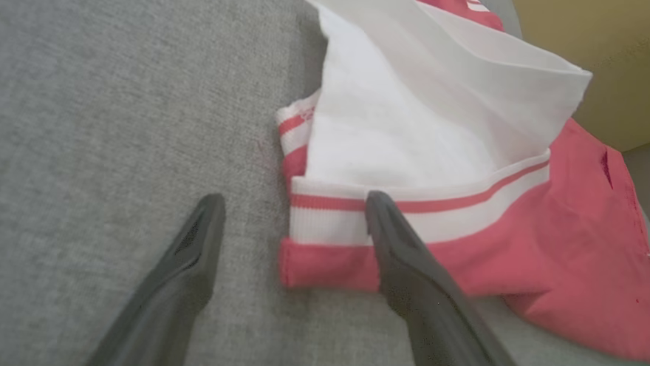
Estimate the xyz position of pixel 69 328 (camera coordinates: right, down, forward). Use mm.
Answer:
(-53, 31, 71)

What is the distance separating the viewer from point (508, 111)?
0.161 m

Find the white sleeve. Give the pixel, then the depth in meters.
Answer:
[426, 135], 0.142 meters

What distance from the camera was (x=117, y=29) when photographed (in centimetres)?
9.7

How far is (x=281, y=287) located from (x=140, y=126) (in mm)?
60

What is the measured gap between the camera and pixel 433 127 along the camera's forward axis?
0.491 feet

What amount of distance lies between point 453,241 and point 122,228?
10.9cm

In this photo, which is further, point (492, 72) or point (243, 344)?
point (492, 72)

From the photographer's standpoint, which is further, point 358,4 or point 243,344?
point 358,4

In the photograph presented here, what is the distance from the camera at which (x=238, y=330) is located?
0.307ft

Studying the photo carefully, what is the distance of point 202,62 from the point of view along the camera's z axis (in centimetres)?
11.2

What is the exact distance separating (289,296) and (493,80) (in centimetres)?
12.0

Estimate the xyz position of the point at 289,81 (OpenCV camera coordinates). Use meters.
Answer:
(-0.014, -0.038, 0.134)

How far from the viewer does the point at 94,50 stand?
91mm

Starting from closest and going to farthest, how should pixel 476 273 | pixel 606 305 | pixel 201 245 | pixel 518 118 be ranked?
1. pixel 201 245
2. pixel 476 273
3. pixel 518 118
4. pixel 606 305

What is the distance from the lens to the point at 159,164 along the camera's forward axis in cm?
9.3

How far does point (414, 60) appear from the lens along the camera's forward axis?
153 millimetres
